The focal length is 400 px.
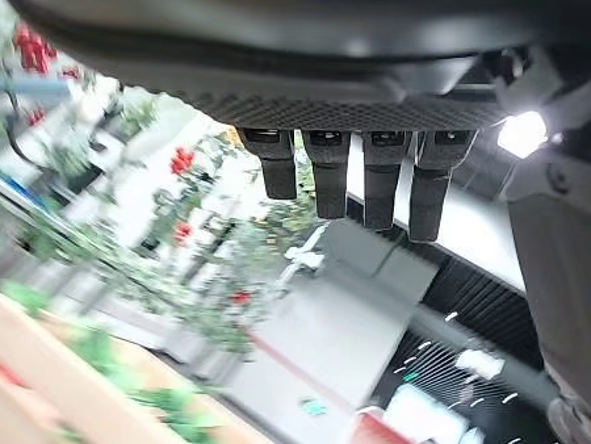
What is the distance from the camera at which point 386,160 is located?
0.442 feet

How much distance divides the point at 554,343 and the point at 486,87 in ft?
0.193

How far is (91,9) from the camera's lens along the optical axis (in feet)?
0.170

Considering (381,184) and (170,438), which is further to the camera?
(170,438)

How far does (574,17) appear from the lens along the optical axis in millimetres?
43

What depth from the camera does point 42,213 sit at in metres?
1.049

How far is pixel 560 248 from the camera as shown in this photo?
0.062 m

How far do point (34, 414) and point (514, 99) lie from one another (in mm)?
623

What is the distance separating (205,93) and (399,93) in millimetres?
32

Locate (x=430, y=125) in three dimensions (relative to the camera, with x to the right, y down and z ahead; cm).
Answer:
(2.7, -1.9, 7.7)

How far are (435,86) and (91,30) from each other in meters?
0.045

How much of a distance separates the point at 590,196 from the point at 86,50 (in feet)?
0.232

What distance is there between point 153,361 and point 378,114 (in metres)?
0.848

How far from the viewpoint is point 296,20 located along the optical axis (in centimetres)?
4.9

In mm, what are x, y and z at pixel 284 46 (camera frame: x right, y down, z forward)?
(-1, -22, 52)

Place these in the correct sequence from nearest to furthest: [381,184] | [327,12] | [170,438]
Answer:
[327,12], [381,184], [170,438]

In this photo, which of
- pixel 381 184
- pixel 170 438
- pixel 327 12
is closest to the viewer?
pixel 327 12

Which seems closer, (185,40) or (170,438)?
(185,40)

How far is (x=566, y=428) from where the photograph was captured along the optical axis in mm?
97

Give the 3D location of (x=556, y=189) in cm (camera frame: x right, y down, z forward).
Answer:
(4.0, -0.5, 5.7)

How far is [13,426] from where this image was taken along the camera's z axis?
507 mm

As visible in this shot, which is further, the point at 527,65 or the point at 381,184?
the point at 381,184

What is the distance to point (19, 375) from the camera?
54.2 cm
